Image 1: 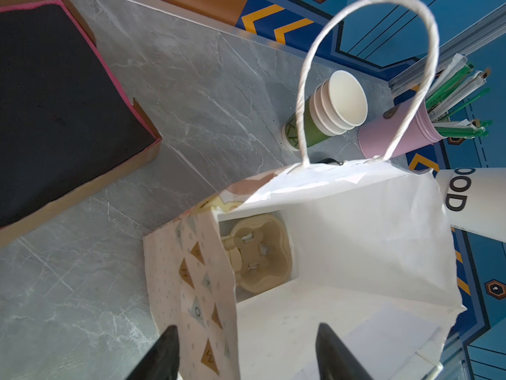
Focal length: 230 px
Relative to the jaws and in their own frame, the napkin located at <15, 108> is 252 mm to the left, 62 mm up and 205 mm forward.
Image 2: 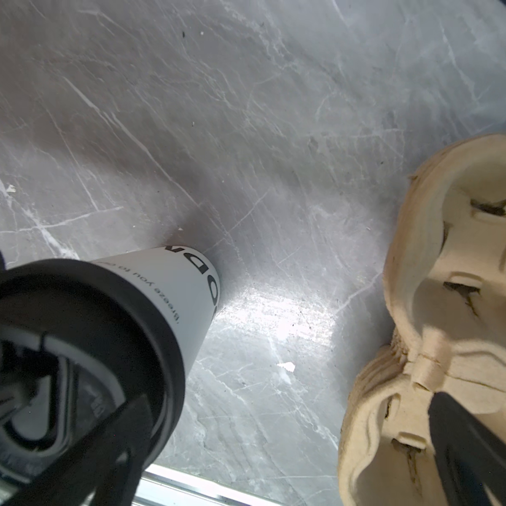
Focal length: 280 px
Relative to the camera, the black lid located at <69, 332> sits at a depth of 91 mm.
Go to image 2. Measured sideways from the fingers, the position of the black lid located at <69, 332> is 71 mm to the left.
